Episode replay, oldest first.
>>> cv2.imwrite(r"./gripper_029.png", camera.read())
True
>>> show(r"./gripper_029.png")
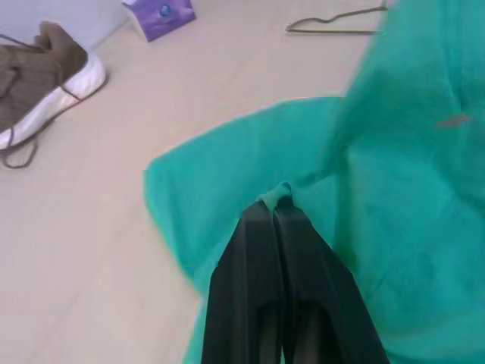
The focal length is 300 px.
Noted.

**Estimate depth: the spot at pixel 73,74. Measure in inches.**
19 inches

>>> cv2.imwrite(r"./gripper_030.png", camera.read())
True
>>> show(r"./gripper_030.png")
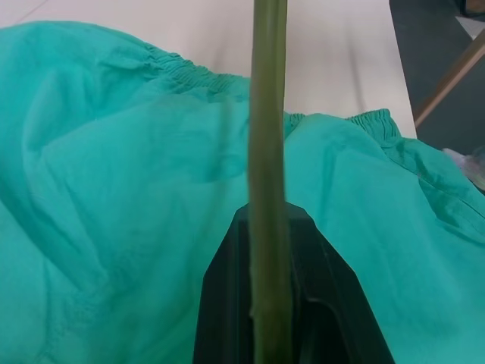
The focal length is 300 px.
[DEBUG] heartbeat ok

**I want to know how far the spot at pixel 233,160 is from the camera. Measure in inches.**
6 inches

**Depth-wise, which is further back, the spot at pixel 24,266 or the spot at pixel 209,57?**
The spot at pixel 209,57

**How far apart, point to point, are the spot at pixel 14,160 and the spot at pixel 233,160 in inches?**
4 inches

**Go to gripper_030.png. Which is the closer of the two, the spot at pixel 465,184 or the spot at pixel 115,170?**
The spot at pixel 115,170

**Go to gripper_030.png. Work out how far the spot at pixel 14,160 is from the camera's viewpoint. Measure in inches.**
6 inches

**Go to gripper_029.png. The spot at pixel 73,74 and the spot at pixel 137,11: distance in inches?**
8 inches

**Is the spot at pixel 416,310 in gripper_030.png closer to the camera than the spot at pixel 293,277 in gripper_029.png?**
No

